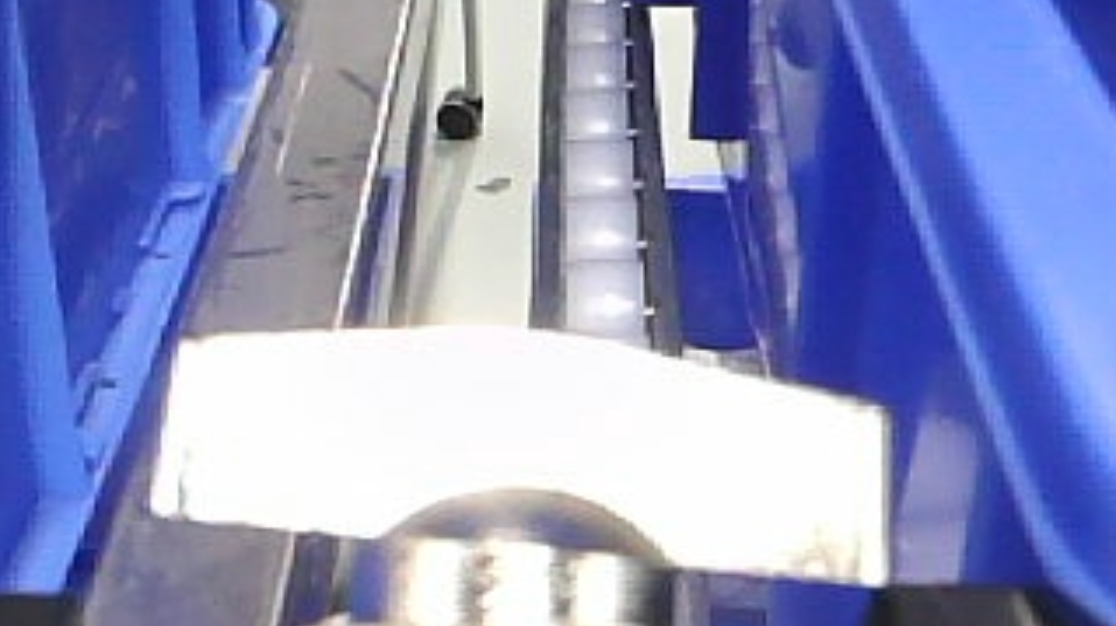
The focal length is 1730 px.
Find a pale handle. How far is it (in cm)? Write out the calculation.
Position in the image: (523, 452)
Endpoints: (165, 407), (886, 477)
Span in pixels = sqrt((886 - 165)^2 + (477 - 407)^2) = 724 px
Real span: about 4.8 cm
Depth = focal length * real span / span in pixels = 1730 * 4.8 / 724 = 11.5 cm
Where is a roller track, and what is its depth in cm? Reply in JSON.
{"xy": [585, 124], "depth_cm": 47.6}
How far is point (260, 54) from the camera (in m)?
0.543
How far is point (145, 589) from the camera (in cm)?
31.3
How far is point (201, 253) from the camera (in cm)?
46.0
